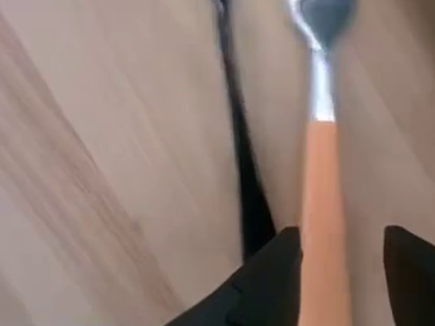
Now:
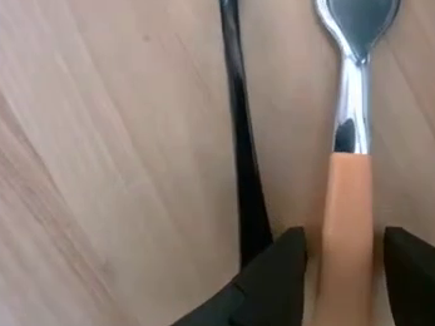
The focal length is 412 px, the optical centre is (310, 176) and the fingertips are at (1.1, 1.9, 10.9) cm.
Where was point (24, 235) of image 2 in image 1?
[69, 202]
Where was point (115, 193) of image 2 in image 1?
[141, 167]
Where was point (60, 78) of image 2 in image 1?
[95, 78]
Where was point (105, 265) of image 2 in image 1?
[135, 224]
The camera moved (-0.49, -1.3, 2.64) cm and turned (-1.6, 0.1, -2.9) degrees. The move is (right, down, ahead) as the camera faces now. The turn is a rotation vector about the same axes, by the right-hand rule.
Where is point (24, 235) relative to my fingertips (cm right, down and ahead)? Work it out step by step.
Same point in image 1: (69, 202)
Lens distortion: small
Corrected for the turn = (69, 202) rotated by (1.6, -0.1, 2.9) degrees = (68, 178)
Disparity in y = 178 - 235 = -57 px
Pixels from centre = 178 - 176 = 2 px
Depth = (focal length * move down - pixels from centre * move ahead) / disparity = (412 * (-1.3) - 2 * 2.64) / (-57) = (-535.6 - 5.28) / (-57) = -540.88 / (-57) = 9.5 cm
Right of the camera = (x - centre x) * depth / focal length = (24 - 310) * 9.5 / 412 = -6.6 cm
Down from the camera = (y - centre y) * depth / focal length = (235 - 176) * 9.5 / 412 = 1.4 cm
Offset = (right, down, depth) - fingertips = (-6.6, 1.4, 9.5) - (1.1, 1.9, 10.9) = (-7.7, -0.5, -1.4) cm
Between the fingers? no
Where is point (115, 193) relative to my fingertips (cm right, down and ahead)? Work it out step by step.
Same point in image 1: (141, 167)
Lens distortion: small
Corrected for the turn = (141, 167) rotated by (1.6, -0.1, 2.9) degrees = (141, 147)
Disparity in y = 147 - 193 = -46 px
Pixels from centre = 147 - 176 = -29 px
Depth = (focal length * move down - pixels from centre * move ahead) / disparity = (412 * (-1.3) - (-29) * 2.64) / (-46) = (-535.6 - (-76.56)) / (-46) = -459.04 / (-46) = 10.0 cm
Right of the camera = (x - centre x) * depth / focal length = (115 - 310) * 10.0 / 412 = -4.7 cm
Down from the camera = (y - centre y) * depth / focal length = (193 - 176) * 10.0 / 412 = 0.4 cm
Offset = (right, down, depth) - fingertips = (-4.7, 0.4, 10.0) - (1.1, 1.9, 10.9) = (-5.8, -1.5, -0.9) cm
Between the fingers? no
